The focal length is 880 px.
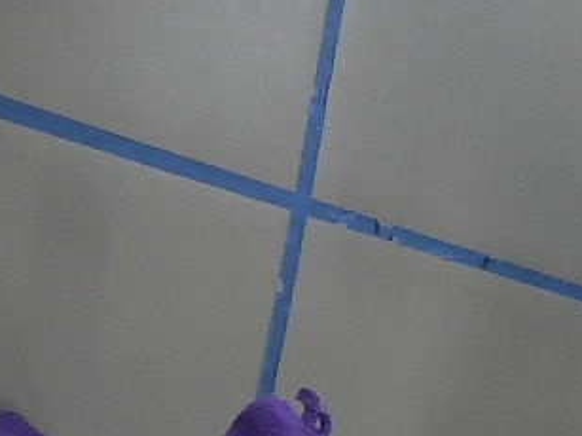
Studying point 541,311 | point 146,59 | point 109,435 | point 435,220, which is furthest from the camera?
point 541,311

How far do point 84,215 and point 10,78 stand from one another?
0.217ft

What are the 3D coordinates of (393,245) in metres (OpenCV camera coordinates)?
(0.057, 0.015, 0.484)

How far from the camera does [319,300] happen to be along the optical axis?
459 mm

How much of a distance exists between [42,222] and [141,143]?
60 mm

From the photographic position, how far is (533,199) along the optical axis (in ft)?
1.76

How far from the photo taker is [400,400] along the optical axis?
1.567 ft

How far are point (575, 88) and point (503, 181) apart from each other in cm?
8.9

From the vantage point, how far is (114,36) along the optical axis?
42.0 centimetres

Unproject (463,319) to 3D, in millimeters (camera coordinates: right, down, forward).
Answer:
(100, 59, 504)

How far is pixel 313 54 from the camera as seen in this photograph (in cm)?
47.1

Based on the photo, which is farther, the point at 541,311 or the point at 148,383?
the point at 541,311

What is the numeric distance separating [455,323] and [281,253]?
0.12 metres

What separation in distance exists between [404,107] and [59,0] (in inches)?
7.54

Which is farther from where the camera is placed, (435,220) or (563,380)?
(563,380)

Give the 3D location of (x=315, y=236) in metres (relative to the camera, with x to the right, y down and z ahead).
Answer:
(0.013, 0.010, 0.462)

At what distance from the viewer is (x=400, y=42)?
499mm

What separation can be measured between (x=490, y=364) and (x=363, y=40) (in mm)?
200

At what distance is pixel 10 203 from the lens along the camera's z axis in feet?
1.28

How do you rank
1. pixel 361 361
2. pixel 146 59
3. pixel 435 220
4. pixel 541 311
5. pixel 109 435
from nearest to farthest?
1. pixel 109 435
2. pixel 146 59
3. pixel 361 361
4. pixel 435 220
5. pixel 541 311

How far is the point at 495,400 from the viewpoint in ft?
1.67

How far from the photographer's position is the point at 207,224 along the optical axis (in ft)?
1.42

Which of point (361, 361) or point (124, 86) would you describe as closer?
point (124, 86)
